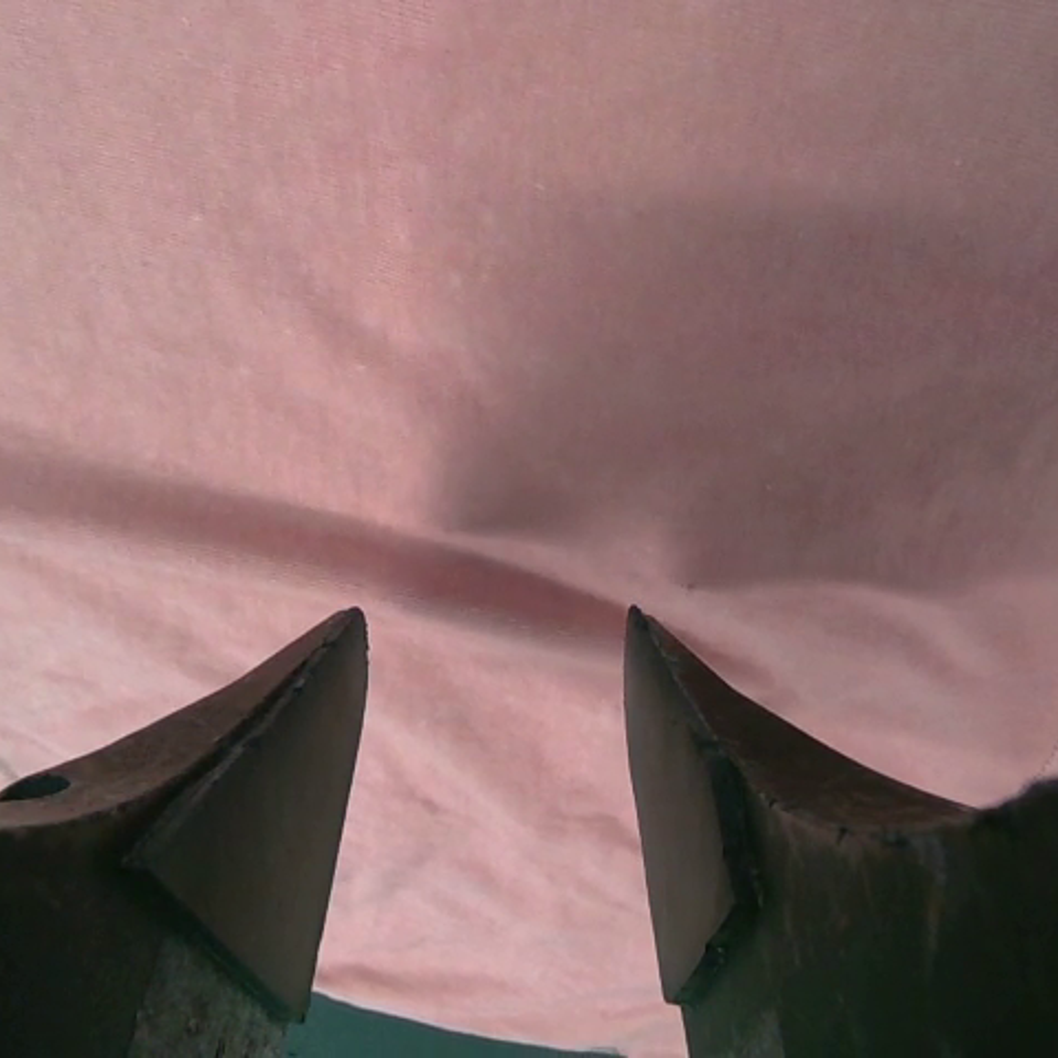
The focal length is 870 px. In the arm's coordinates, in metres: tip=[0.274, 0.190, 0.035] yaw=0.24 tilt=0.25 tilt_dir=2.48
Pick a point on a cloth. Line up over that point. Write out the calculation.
Cloth: pixel (488, 325)
Spot straight below the gripper: (514, 545)
Offset right in the picture ≈ -0.004 m
Offset up in the picture ≈ 0.046 m
Picture right, in the arm's axes = (cos(yaw), sin(yaw)) = (cos(0.24), sin(0.24)) = (0.971, 0.238)
Picture up, in the arm's axes = (-sin(yaw), cos(yaw)) = (-0.238, 0.971)
Move = offset right · picture right + offset up · picture up = -0.004 · (0.971, 0.238) + 0.046 · (-0.238, 0.971) = (-0.015, 0.044) m
New position = tip + move = (0.274, 0.190) + (-0.015, 0.044) = (0.259, 0.234) m
Length of the move = √((-0.015)² + 0.044²) = 0.046 m
Already lined up (within 0.02 m)? 0.046 ≥ 0.02, so no
